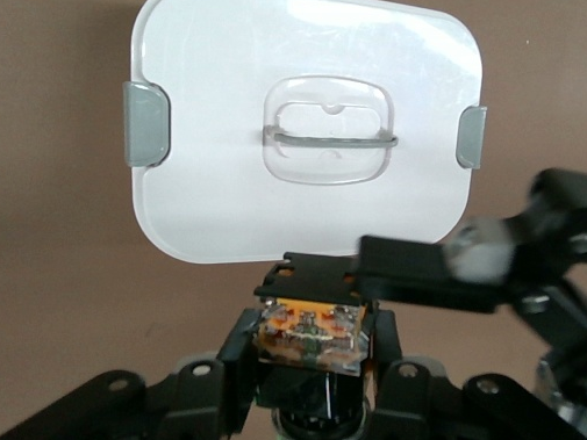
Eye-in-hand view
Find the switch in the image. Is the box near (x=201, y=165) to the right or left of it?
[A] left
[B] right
[A] left
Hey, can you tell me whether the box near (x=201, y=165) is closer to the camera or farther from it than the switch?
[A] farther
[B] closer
[A] farther
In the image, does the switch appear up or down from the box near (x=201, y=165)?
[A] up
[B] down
[B] down
